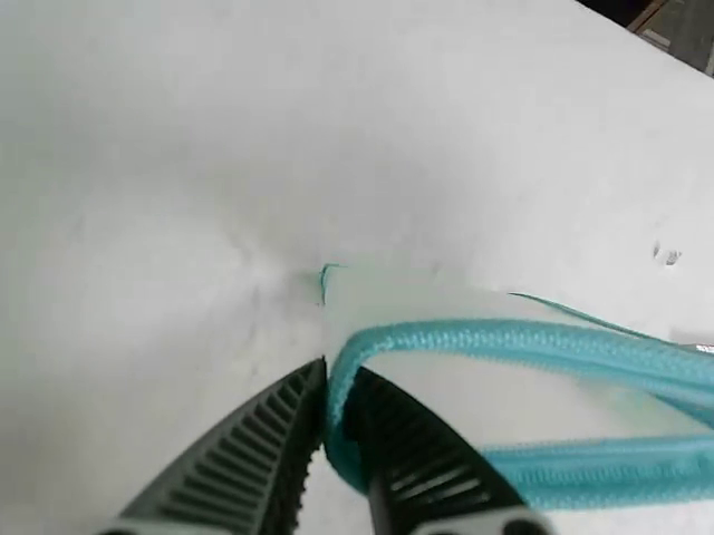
which farther the spot at pixel column 598, row 42 or the spot at pixel column 158, row 122: The spot at pixel column 598, row 42
depth of the spot at pixel column 394, row 266: 0.335m
farther one between the spot at pixel column 271, row 340 and the spot at pixel column 549, row 40: The spot at pixel column 549, row 40
greater camera distance (the spot at pixel column 115, row 331, the spot at pixel column 465, row 461): The spot at pixel column 115, row 331
the spot at pixel column 394, row 266–the spot at pixel column 465, row 461 distance: 0.243m
